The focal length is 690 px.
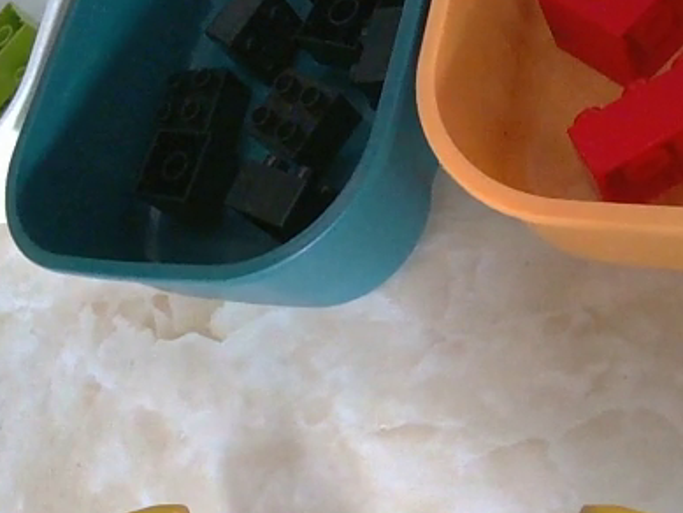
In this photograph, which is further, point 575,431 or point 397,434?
point 397,434

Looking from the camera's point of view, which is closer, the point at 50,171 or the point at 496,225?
the point at 496,225

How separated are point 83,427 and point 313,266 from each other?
15.5 centimetres

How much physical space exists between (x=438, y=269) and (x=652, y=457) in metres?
0.094

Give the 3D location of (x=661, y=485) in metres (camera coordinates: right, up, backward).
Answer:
(0.090, -0.065, -0.187)

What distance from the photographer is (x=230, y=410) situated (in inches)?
10.46

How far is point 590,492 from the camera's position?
0.639 feet

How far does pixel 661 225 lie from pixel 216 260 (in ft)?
0.617

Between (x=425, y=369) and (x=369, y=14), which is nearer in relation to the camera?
(x=425, y=369)

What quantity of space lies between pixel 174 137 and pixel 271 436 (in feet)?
0.443

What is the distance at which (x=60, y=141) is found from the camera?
286mm

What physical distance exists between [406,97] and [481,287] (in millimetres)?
72

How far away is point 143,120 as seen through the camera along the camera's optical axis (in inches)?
12.55

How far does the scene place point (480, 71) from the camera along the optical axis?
0.711 ft

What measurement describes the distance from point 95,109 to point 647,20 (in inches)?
8.58

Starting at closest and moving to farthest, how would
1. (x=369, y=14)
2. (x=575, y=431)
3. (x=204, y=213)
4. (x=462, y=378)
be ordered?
(x=575, y=431) < (x=462, y=378) < (x=369, y=14) < (x=204, y=213)

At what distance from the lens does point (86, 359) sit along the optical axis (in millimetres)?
312

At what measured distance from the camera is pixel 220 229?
0.975 ft

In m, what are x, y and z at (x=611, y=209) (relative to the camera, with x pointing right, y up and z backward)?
(0.062, 0.011, -0.155)

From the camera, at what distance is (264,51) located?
0.298 metres

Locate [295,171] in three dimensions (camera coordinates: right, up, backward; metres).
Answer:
(-0.016, 0.031, -0.253)

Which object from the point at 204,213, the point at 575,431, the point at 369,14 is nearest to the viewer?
the point at 575,431

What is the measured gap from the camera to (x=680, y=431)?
189mm
